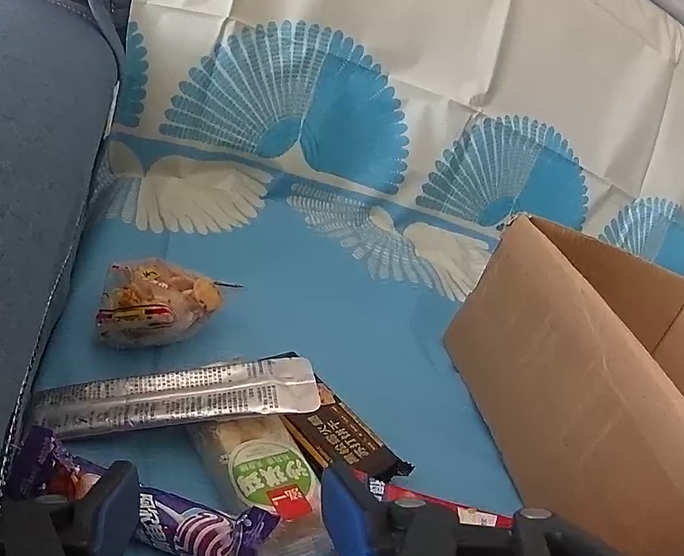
Measure how far the green-labelled packet seen at (266, 477) and pixel (677, 494) are from each other. It may not be in the frame, in which case answer 'missing'. 8.6 inches
Report the depth value at pixel (40, 43). 12.9 inches
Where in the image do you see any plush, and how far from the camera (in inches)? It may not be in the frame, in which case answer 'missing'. missing
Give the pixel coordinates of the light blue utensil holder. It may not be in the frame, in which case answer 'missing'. missing
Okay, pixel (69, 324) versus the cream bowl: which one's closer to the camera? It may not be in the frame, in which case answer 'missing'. missing
Distance of the purple bar seen at (196, 530) relative to pixel (4, 429)? It may not be in the frame, in which case answer 'missing'. 3.5 inches
I need the actual distance from pixel (249, 127) to pixel (293, 265), not the on-screen one. 6.5 inches
